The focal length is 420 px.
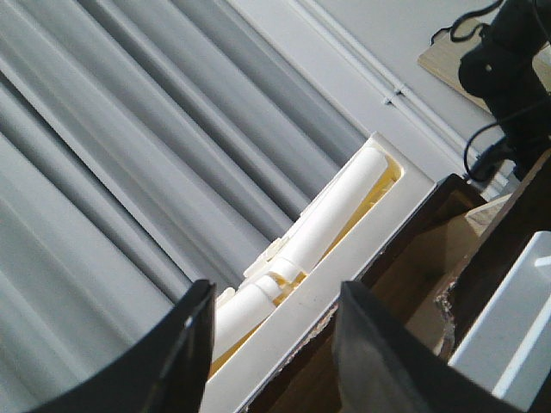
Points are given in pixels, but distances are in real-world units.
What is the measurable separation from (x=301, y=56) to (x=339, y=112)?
0.172m

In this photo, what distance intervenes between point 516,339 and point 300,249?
160 mm

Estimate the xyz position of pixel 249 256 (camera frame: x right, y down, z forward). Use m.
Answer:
(-0.055, 0.139, 0.872)

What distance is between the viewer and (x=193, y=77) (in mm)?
1013

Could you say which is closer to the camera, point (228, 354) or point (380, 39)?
point (228, 354)

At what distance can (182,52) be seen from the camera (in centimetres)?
101.1

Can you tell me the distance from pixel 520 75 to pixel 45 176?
0.819 metres

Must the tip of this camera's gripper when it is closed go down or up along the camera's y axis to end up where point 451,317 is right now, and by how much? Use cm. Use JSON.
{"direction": "down", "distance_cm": 3.0}

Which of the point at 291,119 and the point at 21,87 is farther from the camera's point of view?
the point at 291,119

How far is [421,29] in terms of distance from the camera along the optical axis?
1.158 meters

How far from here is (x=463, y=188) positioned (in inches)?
14.22

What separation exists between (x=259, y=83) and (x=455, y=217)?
0.771 m

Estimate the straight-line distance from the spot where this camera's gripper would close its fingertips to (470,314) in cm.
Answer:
13.8

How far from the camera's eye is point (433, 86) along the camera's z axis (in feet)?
3.679

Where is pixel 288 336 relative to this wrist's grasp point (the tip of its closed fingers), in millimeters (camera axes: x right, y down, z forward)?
(9, 71, 184)

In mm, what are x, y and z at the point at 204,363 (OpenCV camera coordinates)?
(-16, 40, 97)

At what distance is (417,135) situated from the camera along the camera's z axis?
1077mm

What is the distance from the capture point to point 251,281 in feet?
1.085

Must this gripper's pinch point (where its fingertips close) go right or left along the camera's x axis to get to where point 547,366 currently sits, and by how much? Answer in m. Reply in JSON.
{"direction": "right", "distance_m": 0.106}

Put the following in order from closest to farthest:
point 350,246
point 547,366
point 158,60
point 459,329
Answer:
point 547,366
point 459,329
point 350,246
point 158,60

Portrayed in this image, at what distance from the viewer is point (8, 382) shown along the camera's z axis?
2.360 feet

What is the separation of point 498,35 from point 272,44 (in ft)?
2.345

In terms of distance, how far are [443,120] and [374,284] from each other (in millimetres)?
894

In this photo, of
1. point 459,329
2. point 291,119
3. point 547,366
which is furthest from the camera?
point 291,119

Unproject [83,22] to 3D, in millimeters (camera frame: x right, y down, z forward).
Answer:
(-418, -362, 931)

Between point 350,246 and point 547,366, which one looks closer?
point 547,366

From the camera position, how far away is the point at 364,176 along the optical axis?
0.355 metres
